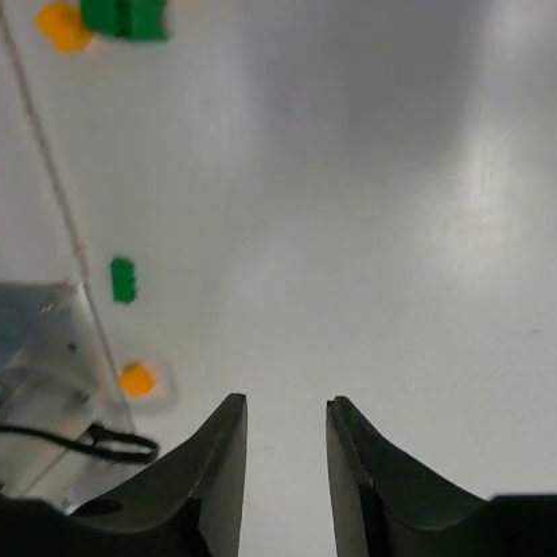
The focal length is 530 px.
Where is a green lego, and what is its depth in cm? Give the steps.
Location: (137, 20)
Opposite edges: (82, 20), (164, 20)
Apparent size = 164 - 82 = 82 px
Actual size ≈ 3.2 cm
Depth = focal length · actual size / apparent size = 530 · 3.2 / 82 = 20.7 cm
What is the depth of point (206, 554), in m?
0.07
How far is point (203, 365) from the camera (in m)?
0.31
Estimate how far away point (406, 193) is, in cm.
22.5
